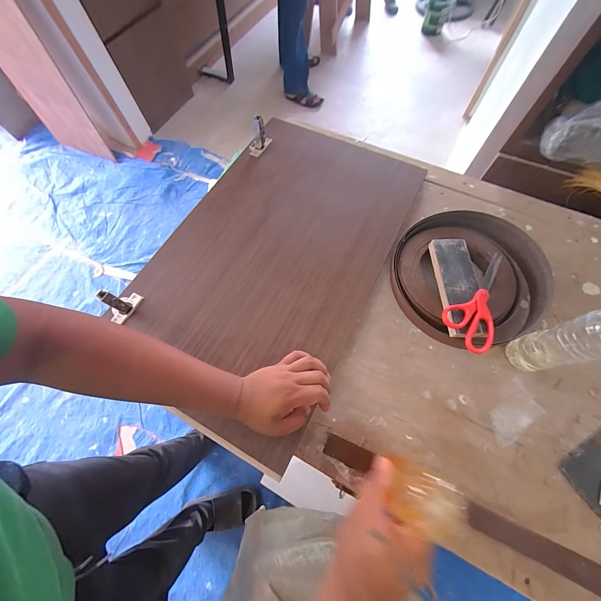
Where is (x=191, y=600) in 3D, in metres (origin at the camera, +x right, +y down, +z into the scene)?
(-0.361, 0.997, 0.897)

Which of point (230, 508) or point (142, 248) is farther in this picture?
point (142, 248)

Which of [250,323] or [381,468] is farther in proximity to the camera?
[250,323]

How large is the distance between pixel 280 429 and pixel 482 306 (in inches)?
13.94

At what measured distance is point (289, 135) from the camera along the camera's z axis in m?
0.62

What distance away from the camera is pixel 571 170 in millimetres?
574

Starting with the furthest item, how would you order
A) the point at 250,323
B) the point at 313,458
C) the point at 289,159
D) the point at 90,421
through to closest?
the point at 90,421, the point at 289,159, the point at 250,323, the point at 313,458

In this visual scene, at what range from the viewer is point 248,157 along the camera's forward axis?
62.1 cm

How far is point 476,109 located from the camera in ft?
5.47

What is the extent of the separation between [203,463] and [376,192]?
1.14 meters

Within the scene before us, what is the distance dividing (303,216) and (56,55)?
62.16 inches

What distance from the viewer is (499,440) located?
1.321 ft

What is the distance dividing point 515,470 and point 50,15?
204.9cm

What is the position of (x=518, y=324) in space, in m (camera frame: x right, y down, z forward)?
(0.382, 0.042, 0.473)

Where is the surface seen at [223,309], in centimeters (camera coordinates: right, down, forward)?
(-13.4, 1.5, 47.2)

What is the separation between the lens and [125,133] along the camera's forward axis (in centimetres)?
169.0

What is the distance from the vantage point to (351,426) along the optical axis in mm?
413

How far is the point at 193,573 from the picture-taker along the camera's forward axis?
0.93m

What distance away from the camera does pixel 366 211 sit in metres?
0.56

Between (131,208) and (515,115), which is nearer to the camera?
(515,115)

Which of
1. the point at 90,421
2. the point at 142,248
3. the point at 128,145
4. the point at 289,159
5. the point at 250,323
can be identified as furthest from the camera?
the point at 128,145

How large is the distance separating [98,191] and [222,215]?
1555 mm

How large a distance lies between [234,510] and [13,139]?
261.5cm
